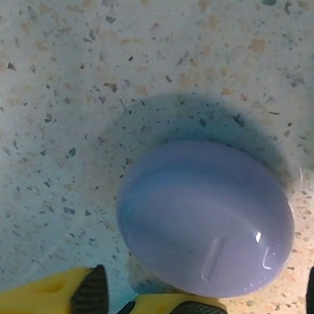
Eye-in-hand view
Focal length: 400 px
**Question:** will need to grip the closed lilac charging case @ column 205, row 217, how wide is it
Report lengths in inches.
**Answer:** Approx. 1.8 inches.

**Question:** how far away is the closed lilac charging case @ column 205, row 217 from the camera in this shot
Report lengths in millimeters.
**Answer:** Approx. 96 millimeters.

